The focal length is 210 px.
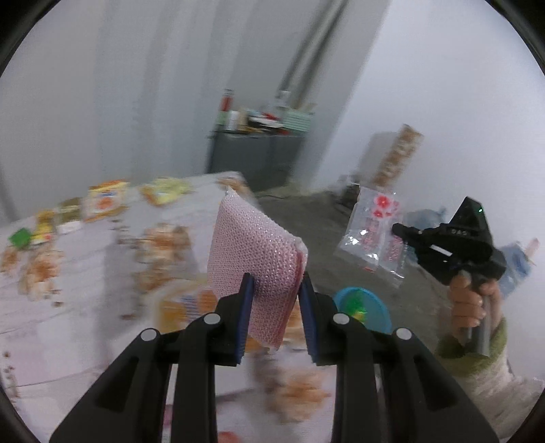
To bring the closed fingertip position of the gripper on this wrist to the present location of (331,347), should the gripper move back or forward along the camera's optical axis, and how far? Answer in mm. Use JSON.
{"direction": "back", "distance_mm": 66}

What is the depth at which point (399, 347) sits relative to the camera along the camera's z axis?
0.188ft

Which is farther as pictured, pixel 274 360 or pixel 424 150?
pixel 424 150

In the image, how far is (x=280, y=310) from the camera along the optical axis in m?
0.11

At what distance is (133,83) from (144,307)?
2.811 feet

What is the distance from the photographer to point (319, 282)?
0.96m

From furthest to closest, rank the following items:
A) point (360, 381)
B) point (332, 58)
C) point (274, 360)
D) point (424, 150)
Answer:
point (424, 150)
point (332, 58)
point (274, 360)
point (360, 381)

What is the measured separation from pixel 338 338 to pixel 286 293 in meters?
0.05

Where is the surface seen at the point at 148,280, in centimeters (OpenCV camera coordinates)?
(-18.8, 7.7, 27.2)

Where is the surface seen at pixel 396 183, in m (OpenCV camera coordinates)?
(0.986, -0.365, 1.417)

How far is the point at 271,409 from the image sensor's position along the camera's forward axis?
0.19 m

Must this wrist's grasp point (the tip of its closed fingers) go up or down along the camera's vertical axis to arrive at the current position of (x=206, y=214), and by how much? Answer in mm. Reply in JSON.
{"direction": "up", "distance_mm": 65}

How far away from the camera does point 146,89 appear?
605 mm

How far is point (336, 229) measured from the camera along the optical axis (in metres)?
1.29

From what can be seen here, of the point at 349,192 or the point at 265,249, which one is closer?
the point at 265,249

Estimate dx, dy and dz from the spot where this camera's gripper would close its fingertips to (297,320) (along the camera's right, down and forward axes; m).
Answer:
(0.039, 0.104, 0.167)

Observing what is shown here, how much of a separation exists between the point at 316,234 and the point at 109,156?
117.2 cm

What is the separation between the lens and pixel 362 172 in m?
1.67

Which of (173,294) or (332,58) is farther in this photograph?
(332,58)

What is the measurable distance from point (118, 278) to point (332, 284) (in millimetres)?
917

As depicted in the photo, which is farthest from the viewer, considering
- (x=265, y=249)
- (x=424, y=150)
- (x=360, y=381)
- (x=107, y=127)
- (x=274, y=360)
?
(x=424, y=150)

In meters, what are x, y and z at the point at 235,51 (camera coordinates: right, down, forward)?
(-0.167, -0.809, 0.685)

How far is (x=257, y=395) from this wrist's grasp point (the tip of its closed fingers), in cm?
19.1

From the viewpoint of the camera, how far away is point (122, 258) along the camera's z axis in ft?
0.92

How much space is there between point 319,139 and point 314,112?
0.629ft

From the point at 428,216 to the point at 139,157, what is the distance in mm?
1777

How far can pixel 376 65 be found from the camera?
0.89 meters
